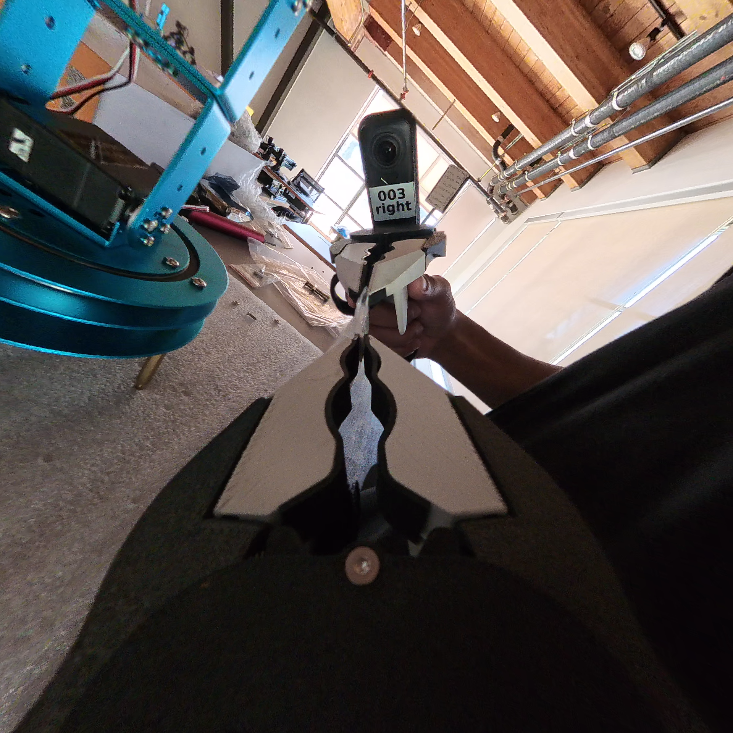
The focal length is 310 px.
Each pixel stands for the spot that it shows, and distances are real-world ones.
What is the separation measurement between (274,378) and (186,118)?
0.371 metres

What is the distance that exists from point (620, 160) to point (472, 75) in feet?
6.693

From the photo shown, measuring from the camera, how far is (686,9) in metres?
1.747

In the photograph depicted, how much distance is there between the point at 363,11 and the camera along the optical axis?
430.2cm

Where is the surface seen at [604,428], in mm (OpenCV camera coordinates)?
(168, 44, 217)

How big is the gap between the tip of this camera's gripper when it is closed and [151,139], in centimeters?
41.6

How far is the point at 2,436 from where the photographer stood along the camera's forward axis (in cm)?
11.7

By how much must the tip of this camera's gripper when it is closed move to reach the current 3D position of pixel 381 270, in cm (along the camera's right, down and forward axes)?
(0.9, -3.9, 2.0)

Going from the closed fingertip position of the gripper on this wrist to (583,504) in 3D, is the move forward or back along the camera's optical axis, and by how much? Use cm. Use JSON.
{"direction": "forward", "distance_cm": 3.6}

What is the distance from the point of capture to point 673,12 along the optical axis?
6.870ft

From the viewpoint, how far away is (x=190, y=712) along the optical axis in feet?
0.123

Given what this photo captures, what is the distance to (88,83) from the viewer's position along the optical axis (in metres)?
0.174

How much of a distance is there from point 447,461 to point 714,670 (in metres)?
0.154

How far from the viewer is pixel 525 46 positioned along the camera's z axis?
326.5 centimetres

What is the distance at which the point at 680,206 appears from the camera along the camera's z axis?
221.8 centimetres

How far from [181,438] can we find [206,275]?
88mm

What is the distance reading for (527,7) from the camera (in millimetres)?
2524

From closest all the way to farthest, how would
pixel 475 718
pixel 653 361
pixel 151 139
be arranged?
pixel 475 718 → pixel 653 361 → pixel 151 139

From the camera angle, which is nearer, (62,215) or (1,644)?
(1,644)

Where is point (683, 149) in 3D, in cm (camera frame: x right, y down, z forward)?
(266.0, -181.6, 257.7)

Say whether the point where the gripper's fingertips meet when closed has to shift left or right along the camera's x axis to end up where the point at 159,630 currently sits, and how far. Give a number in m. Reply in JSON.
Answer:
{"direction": "left", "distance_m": 0.030}

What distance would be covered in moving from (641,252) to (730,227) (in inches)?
19.80

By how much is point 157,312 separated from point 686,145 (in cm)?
416.1

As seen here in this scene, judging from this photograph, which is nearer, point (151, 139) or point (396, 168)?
point (396, 168)

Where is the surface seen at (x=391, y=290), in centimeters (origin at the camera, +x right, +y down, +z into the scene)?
(1.4, -4.3, 17.3)

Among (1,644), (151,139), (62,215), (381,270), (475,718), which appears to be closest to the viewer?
(475,718)

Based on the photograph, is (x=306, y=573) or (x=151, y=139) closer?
(x=306, y=573)
